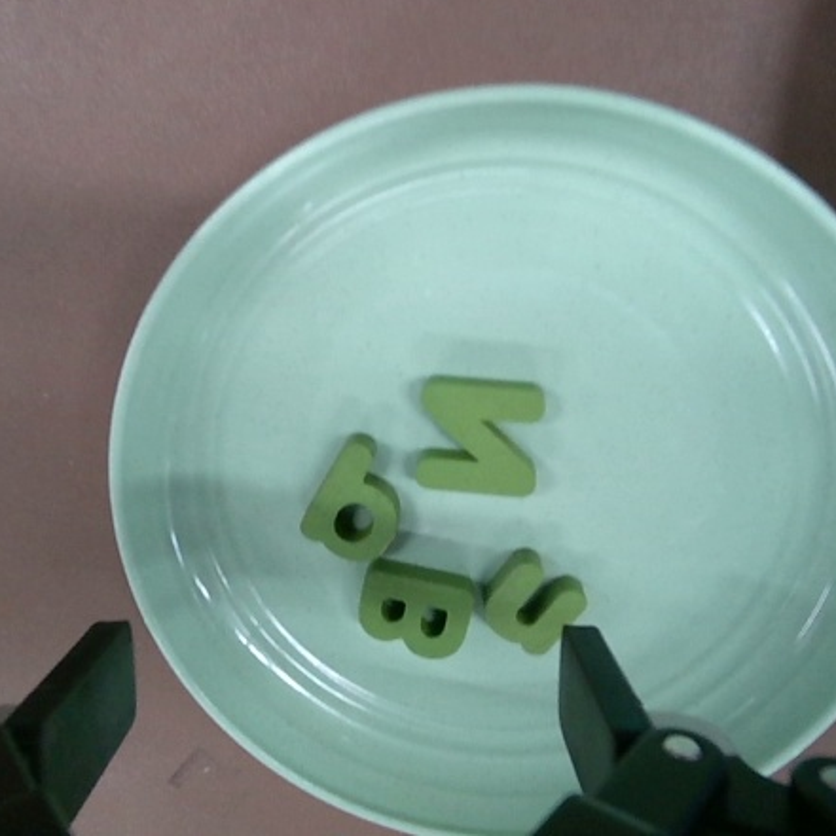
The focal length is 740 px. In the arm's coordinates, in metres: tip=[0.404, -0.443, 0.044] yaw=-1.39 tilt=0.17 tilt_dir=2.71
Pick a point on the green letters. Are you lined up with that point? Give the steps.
Green letters: at (478, 436)
Where the gripper would land: (370, 577)
Offset right in the picture ≈ 0.029 m
Offset up in the picture ≈ 0.042 m
Picture right, in the arm's axes = (cos(yaw), sin(yaw)) = (cos(-1.39), sin(-1.39)) = (0.180, -0.984)
Picture up, in the arm's axes = (-sin(yaw), cos(yaw)) = (0.984, 0.180)
Move = offset right * picture right + offset up * picture up = 0.029 * (0.180, -0.984) + 0.042 * (0.984, 0.180) = (0.047, -0.021) m
Goal = tip + move = (0.404, -0.443) + (0.047, -0.021) = (0.451, -0.464) m
Length of the move = sqrt(0.047^2 + (-0.021)^2) = 0.051 m
Lined up (within 0.02 m)? 0.051 >= 0.02, so no
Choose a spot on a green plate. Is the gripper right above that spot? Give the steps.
Green plate: at (256, 268)
Where the gripper would land: (370, 577)
Offset right in the picture ≈ -0.026 m
Offset up in the picture ≈ 0.086 m
Picture right, in the arm's axes = (cos(yaw), sin(yaw)) = (cos(-1.39), sin(-1.39)) = (0.180, -0.984)
Picture up, in the arm's axes = (-sin(yaw), cos(yaw)) = (0.984, 0.180)
Move = offset right * picture right + offset up * picture up = -0.026 * (0.180, -0.984) + 0.086 * (0.984, 0.180) = (0.080, 0.041) m
Goal = tip + move = (0.404, -0.443) + (0.080, 0.041) = (0.484, -0.402) m
Length of the move = sqrt(0.080^2 + 0.041^2) = 0.090 m
Lined up (within 0.02 m)? 0.090 >= 0.02, so no
